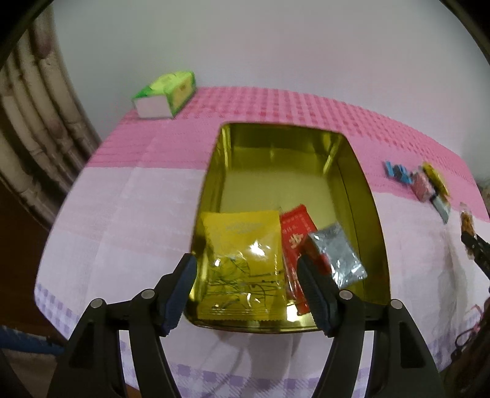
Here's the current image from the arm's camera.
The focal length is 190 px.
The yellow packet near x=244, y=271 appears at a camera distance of 5.6 inches.
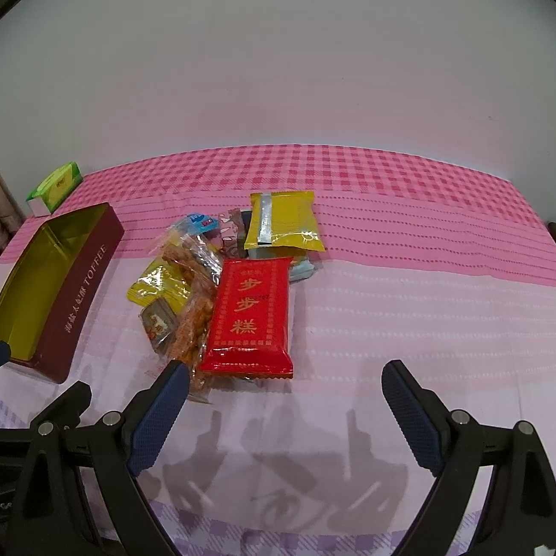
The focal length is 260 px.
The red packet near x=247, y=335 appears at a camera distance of 6.9 inches.
